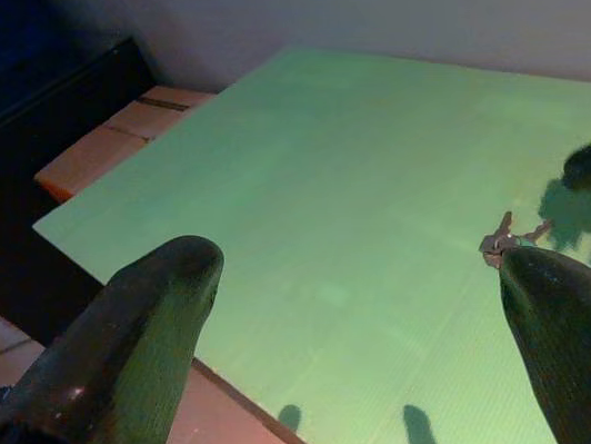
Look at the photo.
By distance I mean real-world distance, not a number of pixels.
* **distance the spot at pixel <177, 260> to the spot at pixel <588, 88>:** 20.0in
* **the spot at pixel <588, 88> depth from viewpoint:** 17.7in
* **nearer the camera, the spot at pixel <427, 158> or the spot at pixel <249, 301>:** The spot at pixel <249, 301>
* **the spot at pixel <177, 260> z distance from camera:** 3.4in
